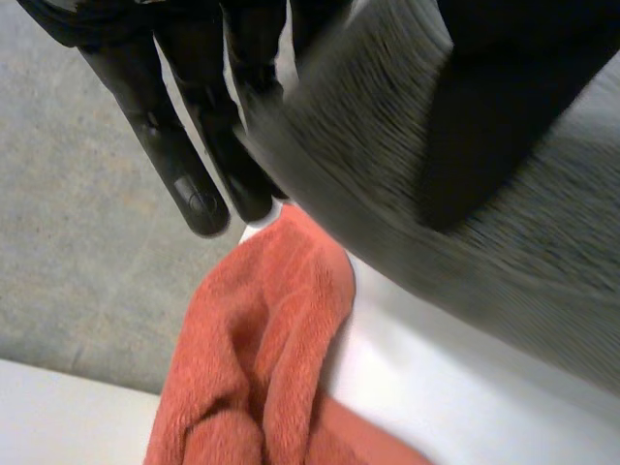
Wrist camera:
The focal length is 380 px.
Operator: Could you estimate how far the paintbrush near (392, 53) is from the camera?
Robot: There isn't a paintbrush in this view.
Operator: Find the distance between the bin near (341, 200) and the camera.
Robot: This photo doesn't show any bin.
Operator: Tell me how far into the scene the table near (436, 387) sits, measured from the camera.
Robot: 6.5 in.
